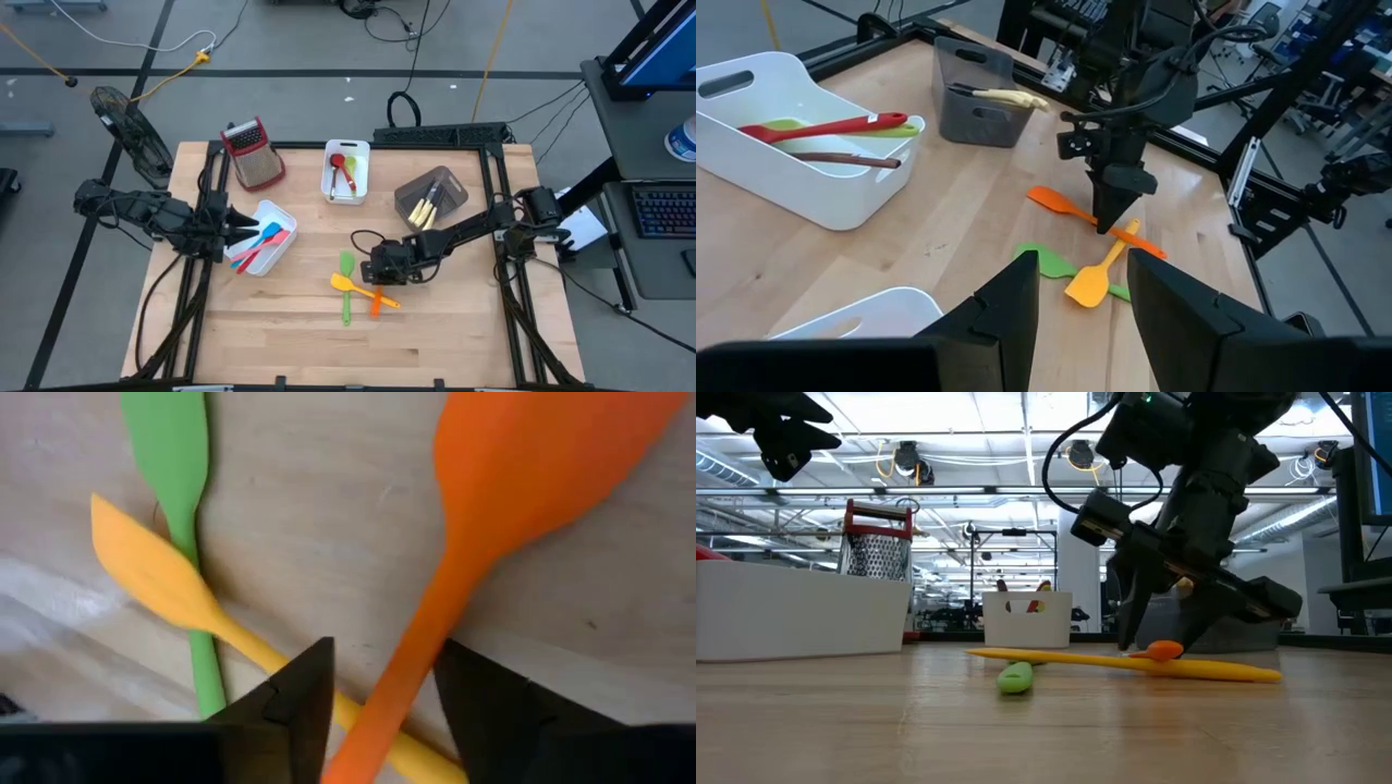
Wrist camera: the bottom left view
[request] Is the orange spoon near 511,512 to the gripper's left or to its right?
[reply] Right.
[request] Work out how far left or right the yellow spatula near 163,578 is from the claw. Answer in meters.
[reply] Left by 0.094 meters.
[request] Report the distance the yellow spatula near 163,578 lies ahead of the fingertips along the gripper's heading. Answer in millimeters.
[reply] 53 millimeters.
